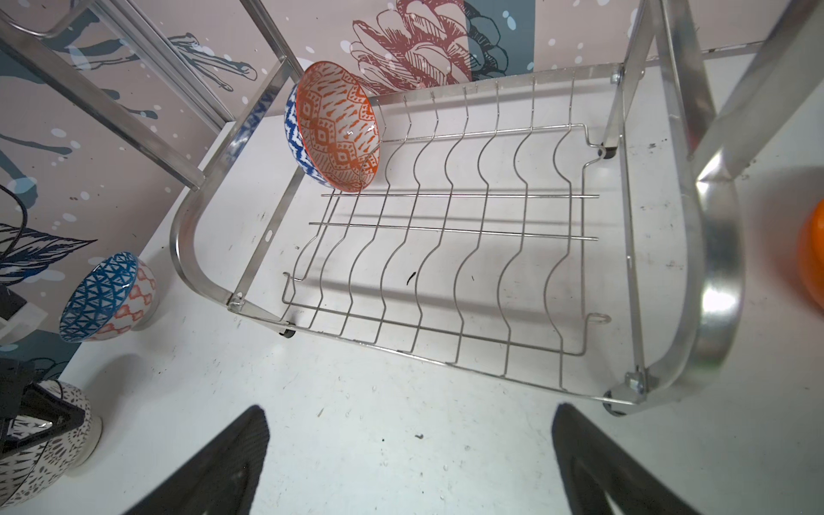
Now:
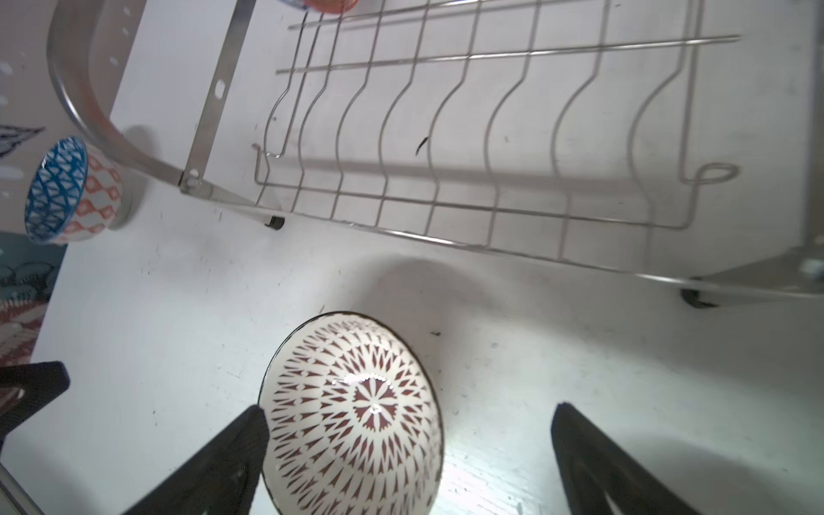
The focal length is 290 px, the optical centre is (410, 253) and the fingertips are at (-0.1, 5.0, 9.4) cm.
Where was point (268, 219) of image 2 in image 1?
[283, 329]
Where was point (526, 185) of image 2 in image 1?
[481, 317]
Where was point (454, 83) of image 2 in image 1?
[434, 245]
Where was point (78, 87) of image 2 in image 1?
[184, 239]
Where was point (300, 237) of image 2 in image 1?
[309, 346]
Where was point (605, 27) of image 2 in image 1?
[525, 223]
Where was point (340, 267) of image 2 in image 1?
[340, 374]
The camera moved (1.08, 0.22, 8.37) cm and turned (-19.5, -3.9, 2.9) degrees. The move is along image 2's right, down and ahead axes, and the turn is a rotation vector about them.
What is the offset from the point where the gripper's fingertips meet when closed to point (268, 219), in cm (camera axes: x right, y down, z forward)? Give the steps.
In image 1: (283, 329)
Lens distortion: small
With the camera's turn undone = (283, 329) rotated by (19.5, 3.9, -2.9) degrees = (311, 233)
Disparity in x = 311 − 268 = 43 px
Pixels from centre = 311 − 410 = -99 px
Depth = (focal length × move right − pixels from centre × move ahead) / disparity = (290 × 1.08 − (-99) × 8.37) / 43 = (313.2 − (-828.63)) / 43 = 1141.83 / 43 = 26.6 cm
Right of the camera ≈ -13.0 cm
Down from the camera ≈ -2.9 cm
Offset = (right, down, depth) − fingertips = (-13.0, -2.9, 26.6) − (-0.1, 5.0, 9.4) = (-12.9, -7.9, 17.2) cm
Would the fingertips close on that exact spot? no
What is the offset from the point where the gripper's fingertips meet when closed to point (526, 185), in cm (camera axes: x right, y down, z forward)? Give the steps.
In image 1: (481, 317)
Lens distortion: small, but non-square pixels can throw off triangulation
Depth ≈ 19.5 cm
Right of the camera ≈ 7.8 cm
Down from the camera ≈ -4.3 cm
Offset = (right, down, depth) − fingertips = (7.8, -4.3, 19.5) − (-0.1, 5.0, 9.4) = (7.9, -9.3, 10.1) cm
Would the fingertips close on that exact spot? no
